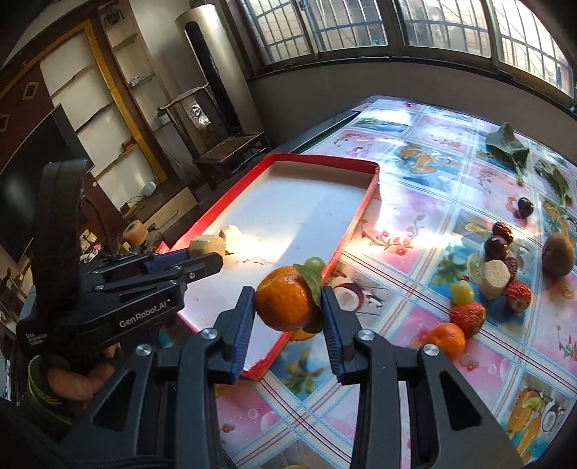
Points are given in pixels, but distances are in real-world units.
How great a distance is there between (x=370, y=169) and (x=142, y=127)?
6.221 feet

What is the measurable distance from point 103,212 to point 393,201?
2.085m

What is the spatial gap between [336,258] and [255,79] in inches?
79.22

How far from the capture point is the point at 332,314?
3.53 inches

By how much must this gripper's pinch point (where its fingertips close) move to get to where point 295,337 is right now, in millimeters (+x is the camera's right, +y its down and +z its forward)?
(7, 50, 50)

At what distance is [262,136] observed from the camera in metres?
1.393

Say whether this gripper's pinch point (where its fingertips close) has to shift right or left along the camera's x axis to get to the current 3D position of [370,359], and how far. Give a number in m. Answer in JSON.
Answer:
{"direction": "right", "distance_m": 0.027}

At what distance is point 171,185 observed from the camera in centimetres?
165.2

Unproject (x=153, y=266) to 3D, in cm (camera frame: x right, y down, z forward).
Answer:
(-12.0, 2.6, 17.5)

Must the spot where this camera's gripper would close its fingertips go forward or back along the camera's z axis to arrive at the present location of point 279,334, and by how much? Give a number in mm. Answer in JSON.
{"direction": "forward", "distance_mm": 53}

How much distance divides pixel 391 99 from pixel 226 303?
651 mm

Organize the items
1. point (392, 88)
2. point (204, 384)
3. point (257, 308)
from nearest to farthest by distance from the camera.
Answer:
point (204, 384), point (257, 308), point (392, 88)

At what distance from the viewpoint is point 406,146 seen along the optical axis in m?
0.333

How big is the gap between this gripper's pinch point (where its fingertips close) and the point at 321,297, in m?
0.026

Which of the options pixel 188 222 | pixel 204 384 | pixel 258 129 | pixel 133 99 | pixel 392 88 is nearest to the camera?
pixel 204 384

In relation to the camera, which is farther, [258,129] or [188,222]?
[258,129]

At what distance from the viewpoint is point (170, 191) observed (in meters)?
1.592

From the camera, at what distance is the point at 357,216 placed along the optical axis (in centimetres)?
21.3

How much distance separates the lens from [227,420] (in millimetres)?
134

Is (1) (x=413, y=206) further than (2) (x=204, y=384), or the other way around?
(1) (x=413, y=206)

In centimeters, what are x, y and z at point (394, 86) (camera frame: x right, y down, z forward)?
(61.7, -85.6, 93.1)

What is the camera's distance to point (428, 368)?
0.174 feet

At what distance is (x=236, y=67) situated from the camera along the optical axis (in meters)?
1.397

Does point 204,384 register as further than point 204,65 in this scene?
No

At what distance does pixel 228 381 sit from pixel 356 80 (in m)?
1.502

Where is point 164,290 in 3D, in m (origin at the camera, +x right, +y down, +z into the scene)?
(-0.071, 0.031, 0.114)

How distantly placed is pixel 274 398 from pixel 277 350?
1.79 inches
